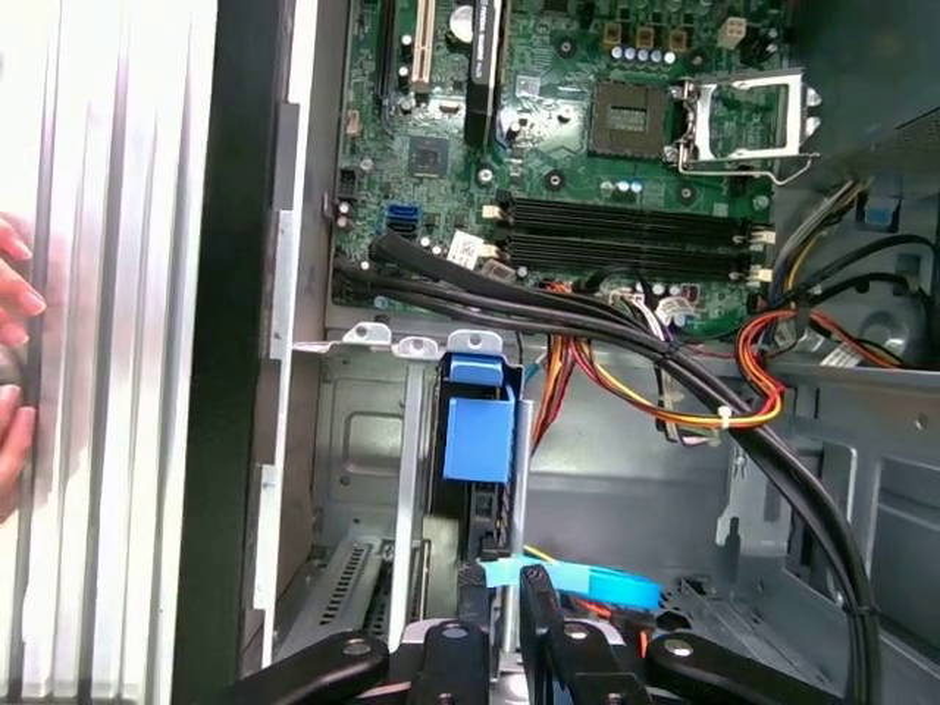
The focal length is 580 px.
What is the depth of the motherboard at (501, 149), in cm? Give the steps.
Physical span ≈ 23.1 cm
Endpoints: (342, 137), (756, 169)
Span in the image = √((756 − 342)² + (169 − 137)²) = 415 px
Depth = focal length × physical span ÷ span in the image = 580 × 23.1 ÷ 415 = 32.3 cm
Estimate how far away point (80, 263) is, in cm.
33.8
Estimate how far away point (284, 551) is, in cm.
25.8
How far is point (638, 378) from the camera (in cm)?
34.8
